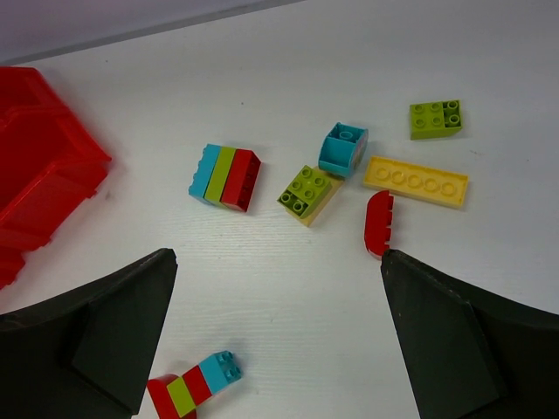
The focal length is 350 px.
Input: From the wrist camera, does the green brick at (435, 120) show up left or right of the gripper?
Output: right
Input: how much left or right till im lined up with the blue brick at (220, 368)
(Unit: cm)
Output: left by 5
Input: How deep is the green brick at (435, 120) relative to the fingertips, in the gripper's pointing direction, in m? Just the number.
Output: 0.21
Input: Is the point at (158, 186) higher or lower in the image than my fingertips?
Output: higher
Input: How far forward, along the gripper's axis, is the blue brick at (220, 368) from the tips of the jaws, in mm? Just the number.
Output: 14
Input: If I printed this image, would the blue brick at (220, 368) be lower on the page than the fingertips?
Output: yes
